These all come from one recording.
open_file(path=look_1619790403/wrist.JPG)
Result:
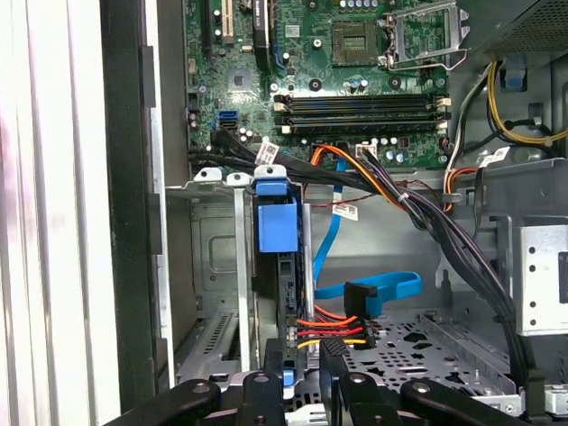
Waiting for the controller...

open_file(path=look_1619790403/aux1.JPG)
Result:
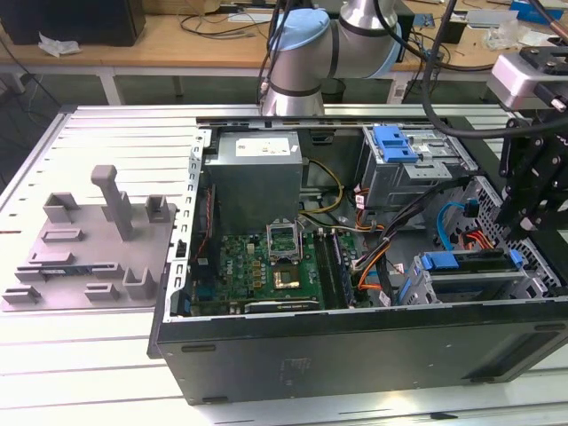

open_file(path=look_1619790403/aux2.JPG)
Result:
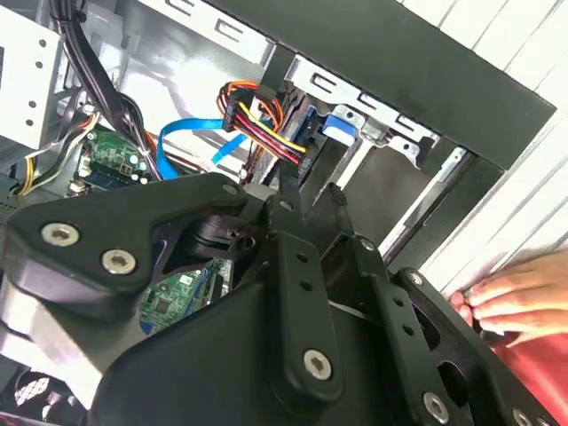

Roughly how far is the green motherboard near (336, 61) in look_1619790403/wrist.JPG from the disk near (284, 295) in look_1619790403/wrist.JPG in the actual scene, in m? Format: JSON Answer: {"value_m": 0.238}
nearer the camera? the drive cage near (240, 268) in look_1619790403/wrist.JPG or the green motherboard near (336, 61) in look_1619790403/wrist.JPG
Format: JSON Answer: {"value": "drive cage"}
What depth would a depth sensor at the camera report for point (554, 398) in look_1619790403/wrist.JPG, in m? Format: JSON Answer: {"value_m": 0.192}
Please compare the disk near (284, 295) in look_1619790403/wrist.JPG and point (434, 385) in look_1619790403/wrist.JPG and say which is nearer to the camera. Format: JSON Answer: {"value": "point (434, 385) in look_1619790403/wrist.JPG"}
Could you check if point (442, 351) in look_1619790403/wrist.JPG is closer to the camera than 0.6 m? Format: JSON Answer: {"value": true}
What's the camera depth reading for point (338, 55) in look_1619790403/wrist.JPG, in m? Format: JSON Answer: {"value_m": 0.338}
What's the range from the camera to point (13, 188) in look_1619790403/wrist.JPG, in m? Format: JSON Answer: {"value_m": 0.353}
